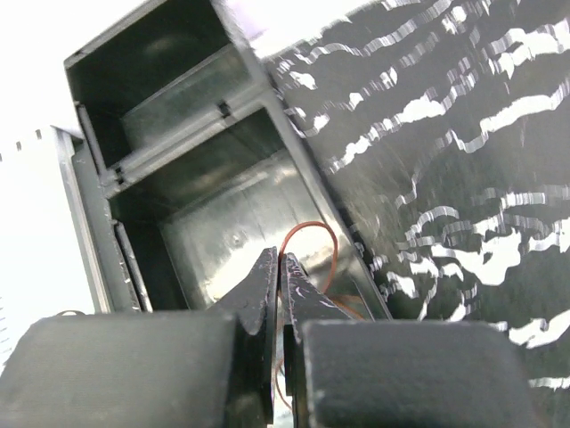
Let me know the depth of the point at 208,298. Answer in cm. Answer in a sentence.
That's 29.5 centimetres.
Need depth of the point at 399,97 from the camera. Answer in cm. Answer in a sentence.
The depth is 27.9 centimetres.
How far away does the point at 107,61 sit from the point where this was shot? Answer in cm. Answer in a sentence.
Its depth is about 28.3 centimetres.
